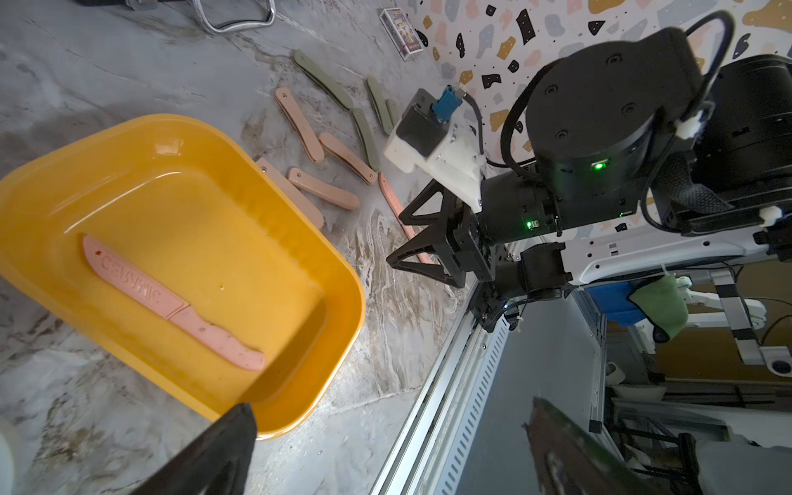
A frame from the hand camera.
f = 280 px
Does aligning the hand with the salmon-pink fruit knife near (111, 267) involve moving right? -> no
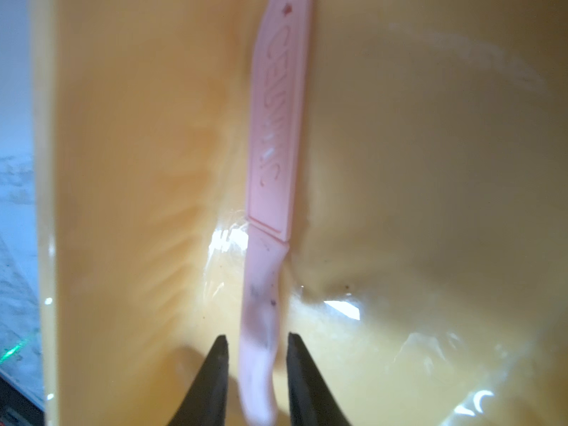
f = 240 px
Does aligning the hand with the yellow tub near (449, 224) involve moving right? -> yes
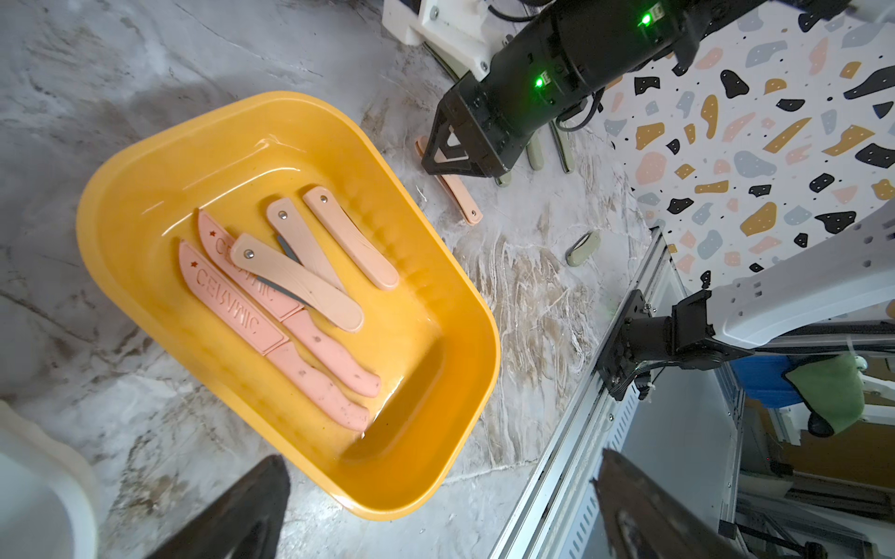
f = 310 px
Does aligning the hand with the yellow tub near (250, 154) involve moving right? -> no
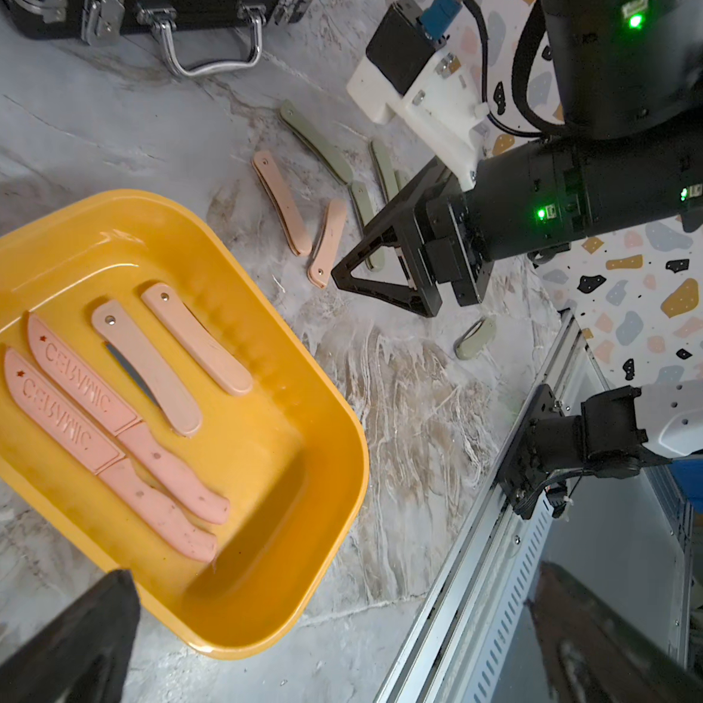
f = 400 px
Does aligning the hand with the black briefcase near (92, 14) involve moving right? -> no
